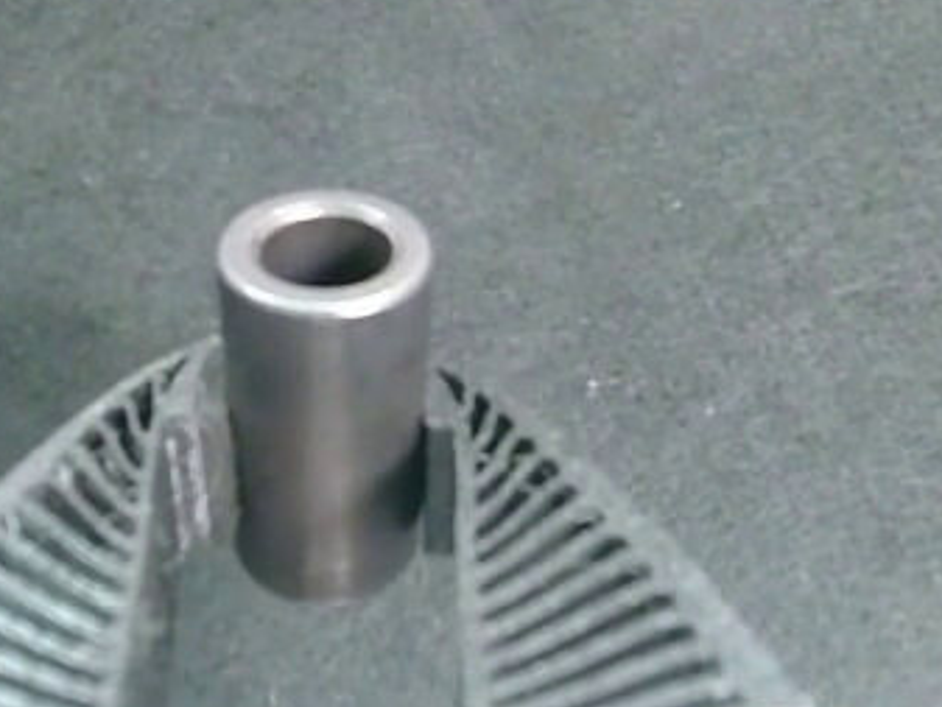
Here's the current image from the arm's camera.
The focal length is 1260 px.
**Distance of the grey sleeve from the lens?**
114 mm.

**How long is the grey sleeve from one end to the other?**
42 mm.

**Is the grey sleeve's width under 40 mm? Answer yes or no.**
Yes.

